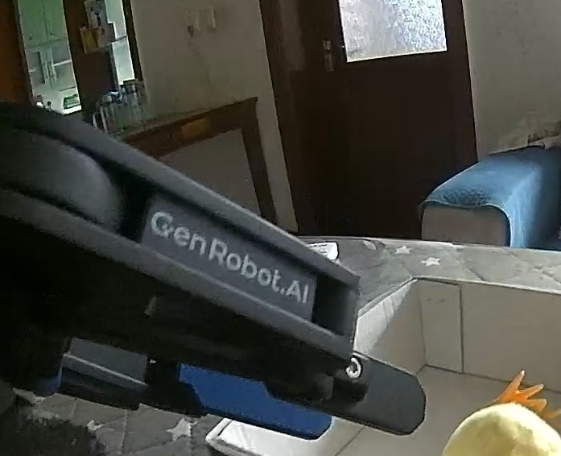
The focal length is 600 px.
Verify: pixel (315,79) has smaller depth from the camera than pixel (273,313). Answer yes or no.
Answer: no
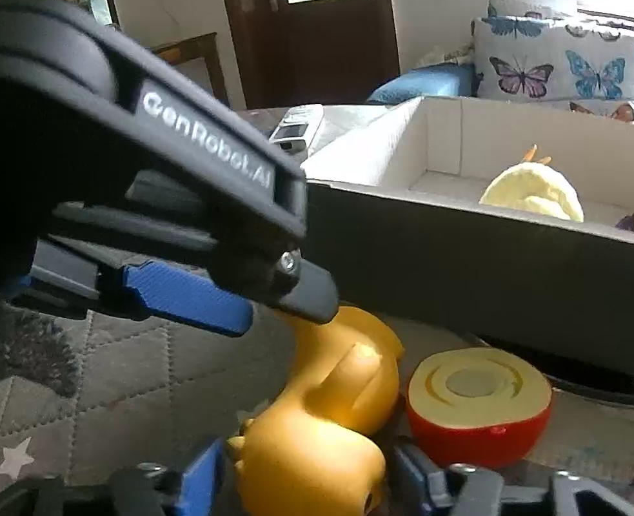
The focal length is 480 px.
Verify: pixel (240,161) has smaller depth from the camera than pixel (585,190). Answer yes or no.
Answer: yes
